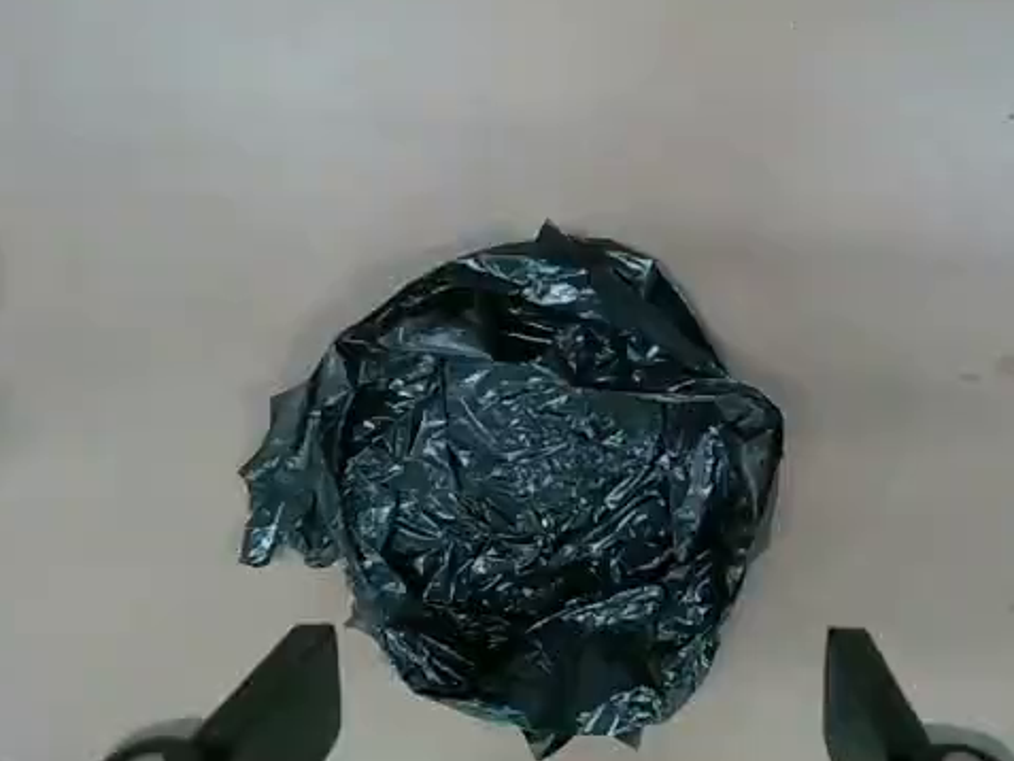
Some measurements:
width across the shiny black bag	13.4 inches
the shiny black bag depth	24.1 inches
